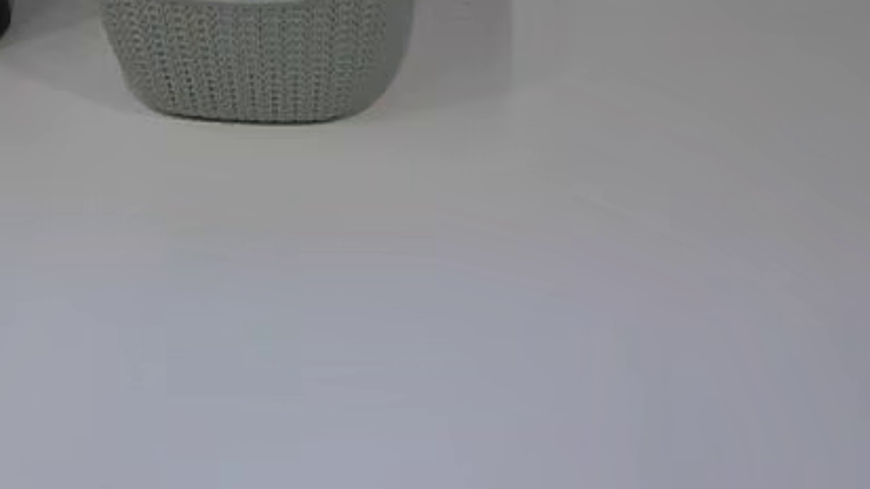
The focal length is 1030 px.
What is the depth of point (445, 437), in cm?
40.3
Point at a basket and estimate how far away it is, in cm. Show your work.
Location: (312, 53)
Endpoints: (104, 22), (409, 22)
Apparent span = 409 - 104 = 305 px
True span: about 14.6 cm
Distance = focal length * true span / apparent span = 1030 * 14.6 / 305 = 49.3 cm
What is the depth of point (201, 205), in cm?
48.5
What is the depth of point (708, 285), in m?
0.45
